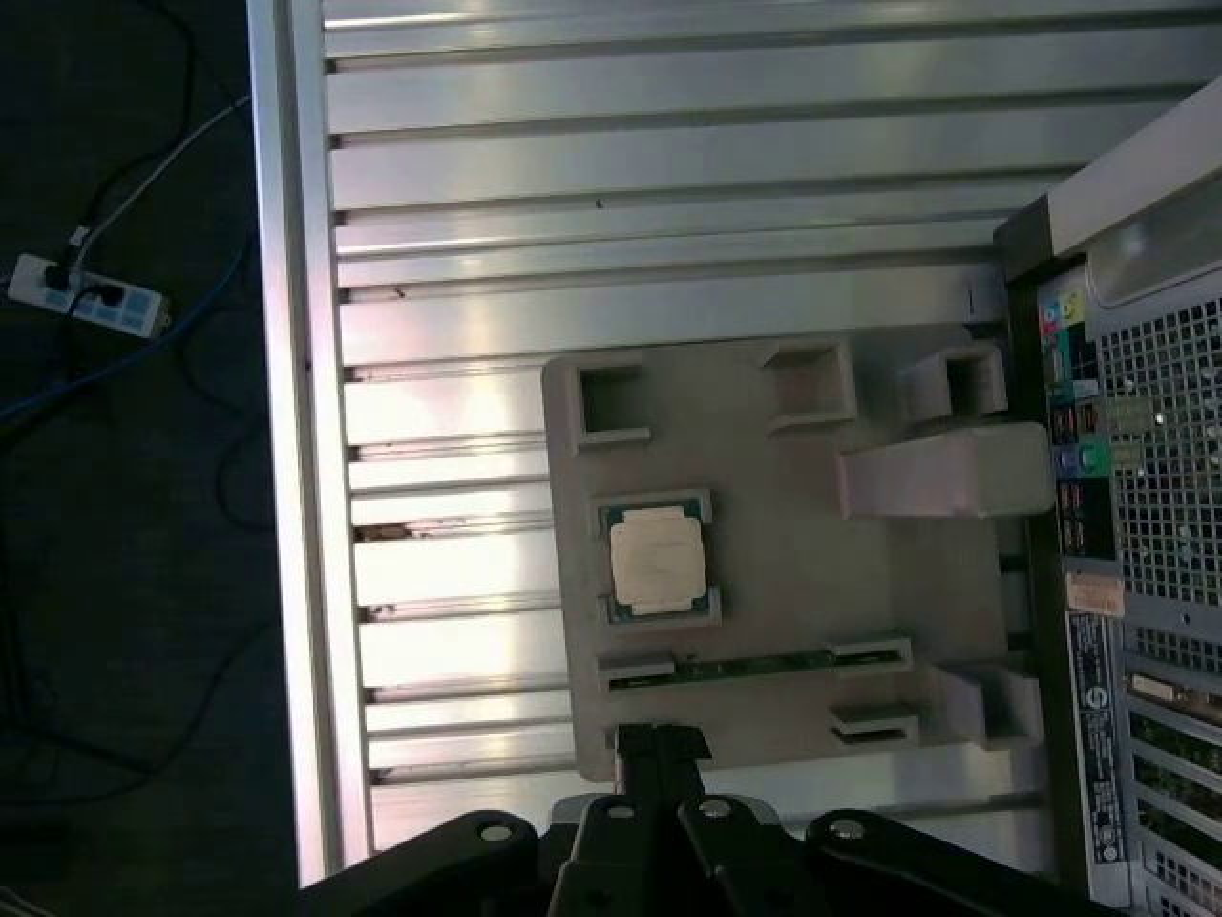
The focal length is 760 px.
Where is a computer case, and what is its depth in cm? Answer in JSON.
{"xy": [1148, 572], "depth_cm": 30.8}
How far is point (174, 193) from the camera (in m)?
1.187
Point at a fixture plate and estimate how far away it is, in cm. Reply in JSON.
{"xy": [764, 572], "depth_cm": 36.8}
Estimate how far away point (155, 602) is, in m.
1.155
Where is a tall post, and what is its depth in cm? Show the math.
Pixel: (944, 470)
Endpoints: (942, 432), (949, 516)
Size in the image = sqrt((949 - 942)^2 + (516 - 432)^2) = 84 px
Real size ≈ 2.8 cm
Distance = focal length * real size / size in the image = 760 * 2.8 / 84 = 25.3 cm
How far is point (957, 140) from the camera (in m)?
0.387
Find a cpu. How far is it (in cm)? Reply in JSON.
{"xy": [663, 564], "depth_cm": 35.3}
